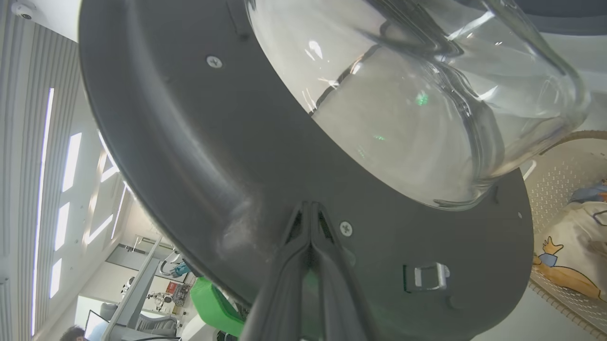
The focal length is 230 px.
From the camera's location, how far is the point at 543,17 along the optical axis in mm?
239

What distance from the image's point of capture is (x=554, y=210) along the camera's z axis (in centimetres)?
37.5

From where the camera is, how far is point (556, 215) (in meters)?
0.359

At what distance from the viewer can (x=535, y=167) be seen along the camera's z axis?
0.366 metres

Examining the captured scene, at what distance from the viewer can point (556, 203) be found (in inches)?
14.77

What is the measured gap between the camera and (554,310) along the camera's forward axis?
35.5cm

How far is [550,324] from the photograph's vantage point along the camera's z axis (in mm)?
350

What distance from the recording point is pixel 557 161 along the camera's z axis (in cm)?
35.3

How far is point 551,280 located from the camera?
12.84 inches
